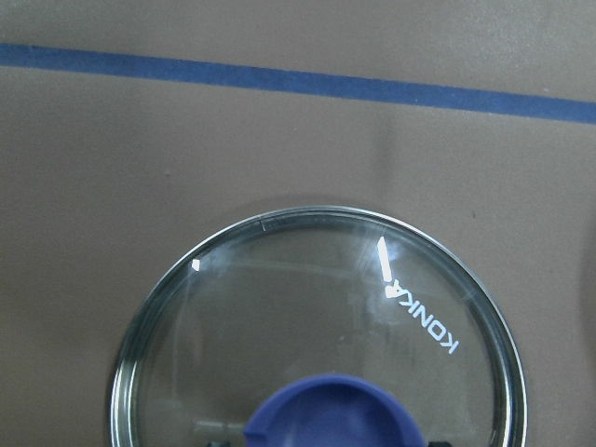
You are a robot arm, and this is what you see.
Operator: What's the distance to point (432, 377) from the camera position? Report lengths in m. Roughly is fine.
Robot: Point (432, 377) sits about 0.19 m away.
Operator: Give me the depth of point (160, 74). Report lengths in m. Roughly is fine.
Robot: That's 0.19 m.
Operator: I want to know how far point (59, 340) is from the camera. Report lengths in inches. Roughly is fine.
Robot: 7 in, roughly.
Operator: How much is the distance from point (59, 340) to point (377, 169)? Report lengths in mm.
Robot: Just about 156 mm.
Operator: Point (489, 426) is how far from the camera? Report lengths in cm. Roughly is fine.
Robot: Roughly 19 cm from the viewpoint.
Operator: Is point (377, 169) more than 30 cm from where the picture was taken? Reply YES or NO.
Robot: NO
